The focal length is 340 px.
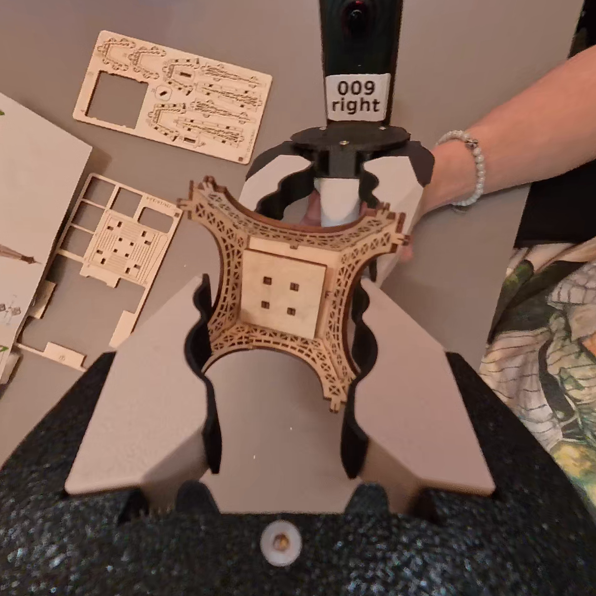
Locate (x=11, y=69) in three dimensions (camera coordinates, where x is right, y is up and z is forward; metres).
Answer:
(-0.266, 0.210, 0.309)

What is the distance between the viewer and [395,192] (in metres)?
0.162

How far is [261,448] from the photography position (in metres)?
0.287

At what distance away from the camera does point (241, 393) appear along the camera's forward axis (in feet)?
0.956

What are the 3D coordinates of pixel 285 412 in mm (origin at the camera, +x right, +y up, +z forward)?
(-12, -102, 293)

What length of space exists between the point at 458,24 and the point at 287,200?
316 millimetres

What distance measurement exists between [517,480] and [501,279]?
12.01 inches

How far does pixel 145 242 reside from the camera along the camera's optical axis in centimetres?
29.8

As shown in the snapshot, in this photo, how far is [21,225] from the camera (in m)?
0.261

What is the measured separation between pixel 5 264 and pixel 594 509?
0.483 meters

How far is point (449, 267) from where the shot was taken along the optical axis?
0.322m

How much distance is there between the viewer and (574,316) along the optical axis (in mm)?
297

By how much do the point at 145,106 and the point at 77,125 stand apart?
0.065 meters

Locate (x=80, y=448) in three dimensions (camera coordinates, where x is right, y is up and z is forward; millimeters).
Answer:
(-44, -30, 64)

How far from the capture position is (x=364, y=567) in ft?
0.151

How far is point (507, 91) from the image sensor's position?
0.349 meters

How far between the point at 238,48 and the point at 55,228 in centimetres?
23.9
